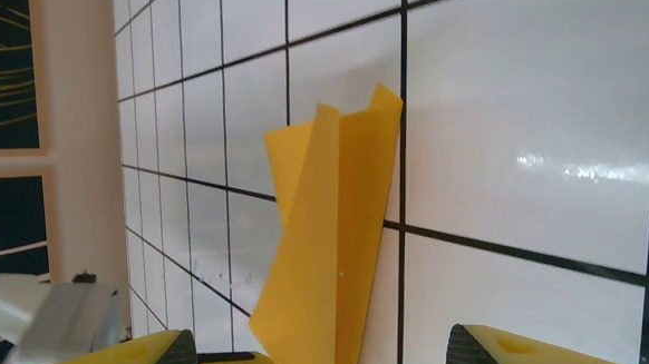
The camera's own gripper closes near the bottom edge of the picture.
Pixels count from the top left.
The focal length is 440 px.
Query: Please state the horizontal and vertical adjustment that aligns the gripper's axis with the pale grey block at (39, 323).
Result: Left by 95 millimetres; down by 35 millimetres
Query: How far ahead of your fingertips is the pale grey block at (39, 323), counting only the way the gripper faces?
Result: 44 millimetres
